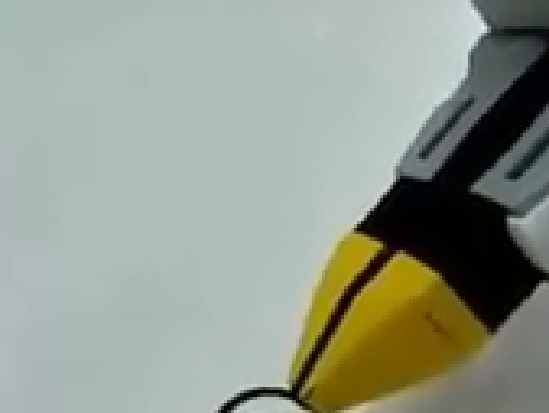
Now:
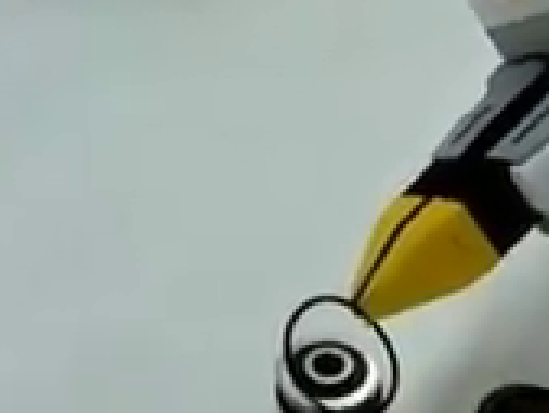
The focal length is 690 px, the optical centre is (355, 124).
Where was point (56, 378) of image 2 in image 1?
out of view
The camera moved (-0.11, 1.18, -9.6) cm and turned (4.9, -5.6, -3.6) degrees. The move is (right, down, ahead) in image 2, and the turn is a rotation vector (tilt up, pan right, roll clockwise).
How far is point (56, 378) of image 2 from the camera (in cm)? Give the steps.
Match in image 1: out of view, so can't triangulate
Depth ≈ 26.9 cm
